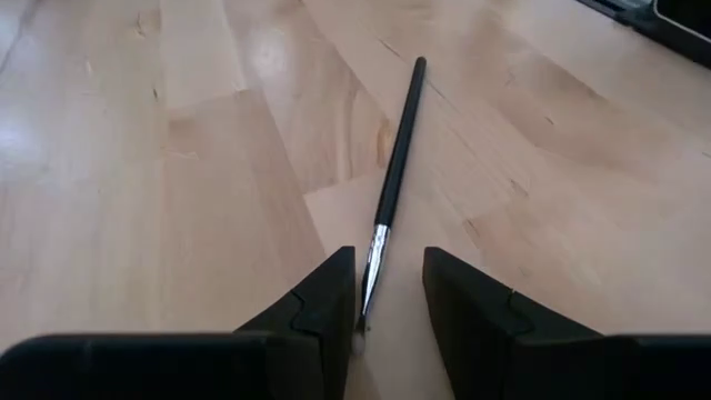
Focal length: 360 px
end effector approach offset of the brush at (398, 157): 3.9 cm
in-plane offset from the gripper axis to the brush at (398, 157): right: 0.5 cm, up: 2.5 cm
